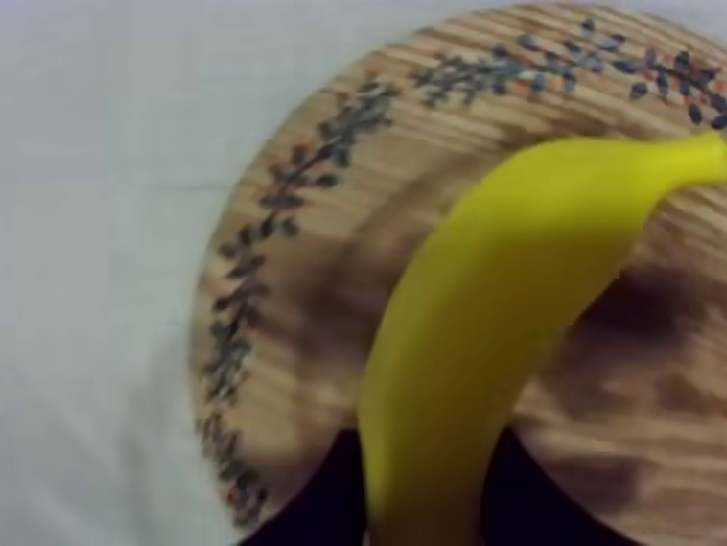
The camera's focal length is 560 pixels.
So how far is the spot at <245, 250> from the spot at <229, 310>? Answer in cm. Roughly is fine. Don't use digits.
three centimetres

So which is further, the spot at <700, 87> or the spot at <108, 498>?
the spot at <108, 498>

which one closer to camera, the spot at <245, 250> or the spot at <540, 95>?
the spot at <540, 95>

Of the spot at <147, 343> and the spot at <428, 37>, which sits deeper in the scene?
the spot at <147, 343>

What depth would a depth sensor at the camera report for the spot at <229, 310>? Answer in cm. Roughly is fine. Don't use digits.
twenty-four centimetres

Taking depth into account, what's the distance between the spot at <108, 498> and the spot at <540, 95>? Answer in cm. Roughly is fine. Don't use digits.
thirty-four centimetres

